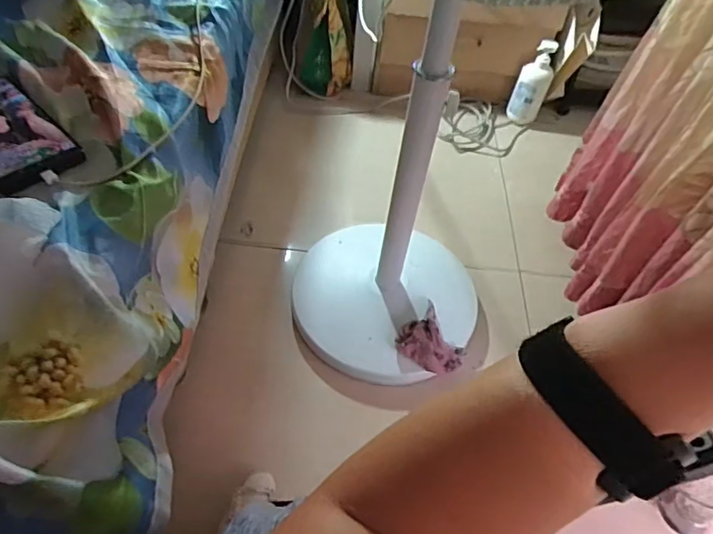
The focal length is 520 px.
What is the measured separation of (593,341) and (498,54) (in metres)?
1.211

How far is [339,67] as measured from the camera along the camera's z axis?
130.0 cm

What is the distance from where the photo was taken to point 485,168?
1.237 meters

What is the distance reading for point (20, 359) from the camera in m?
0.339

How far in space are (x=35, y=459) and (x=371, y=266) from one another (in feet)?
2.163

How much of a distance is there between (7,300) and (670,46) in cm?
91.3

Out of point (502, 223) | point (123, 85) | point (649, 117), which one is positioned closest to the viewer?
point (123, 85)

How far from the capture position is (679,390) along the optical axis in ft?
0.652

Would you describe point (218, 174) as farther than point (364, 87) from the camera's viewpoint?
No

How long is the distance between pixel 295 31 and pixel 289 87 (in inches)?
5.80

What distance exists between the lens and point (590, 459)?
212 mm

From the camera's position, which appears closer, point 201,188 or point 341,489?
point 341,489

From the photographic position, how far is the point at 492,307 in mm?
970

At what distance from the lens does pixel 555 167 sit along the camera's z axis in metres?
1.256

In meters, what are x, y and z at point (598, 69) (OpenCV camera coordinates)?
(0.595, -0.487, 1.327)

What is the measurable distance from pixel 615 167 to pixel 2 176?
35.34 inches

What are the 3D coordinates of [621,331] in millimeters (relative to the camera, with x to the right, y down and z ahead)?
(104, 25, 214)

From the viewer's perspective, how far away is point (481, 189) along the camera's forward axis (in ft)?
3.871

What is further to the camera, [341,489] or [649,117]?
[649,117]

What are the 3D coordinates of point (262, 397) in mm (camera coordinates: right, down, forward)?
(-149, 207, 818)

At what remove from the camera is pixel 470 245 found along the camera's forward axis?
3.487 ft

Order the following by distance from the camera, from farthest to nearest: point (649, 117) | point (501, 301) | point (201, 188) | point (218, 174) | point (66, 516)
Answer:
point (501, 301), point (649, 117), point (218, 174), point (201, 188), point (66, 516)

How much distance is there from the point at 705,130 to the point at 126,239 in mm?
677
